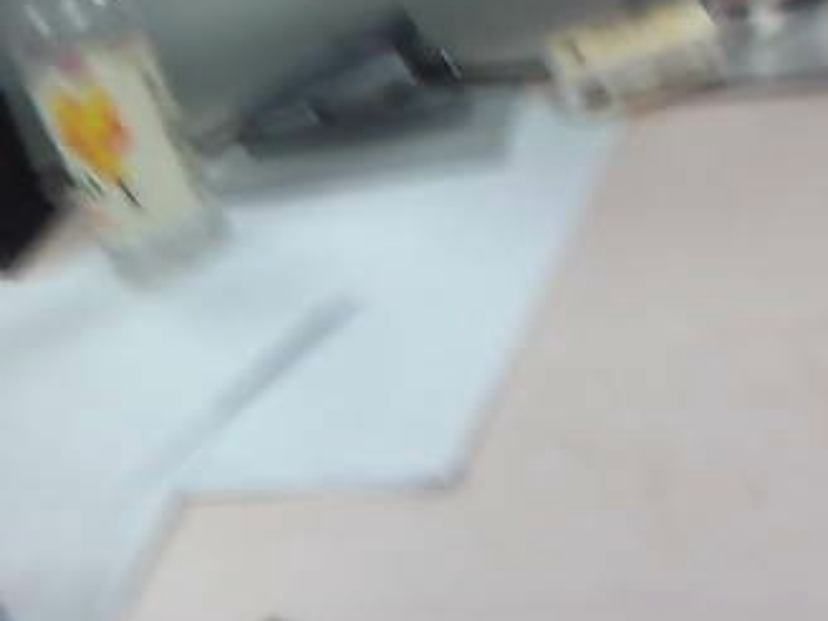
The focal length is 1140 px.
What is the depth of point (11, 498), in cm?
45.0
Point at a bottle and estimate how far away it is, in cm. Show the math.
Pixel: (79, 44)
Edges: (26, 80), (142, 30)
Apparent size = √((142 - 26)² + (80 - 30)²) = 126 px
Actual size ≈ 5.9 cm
Distance from the camera = focal length × actual size / apparent size = 1140 × 5.9 / 126 = 53.4 cm
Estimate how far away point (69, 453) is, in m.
0.464
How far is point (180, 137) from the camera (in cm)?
57.1
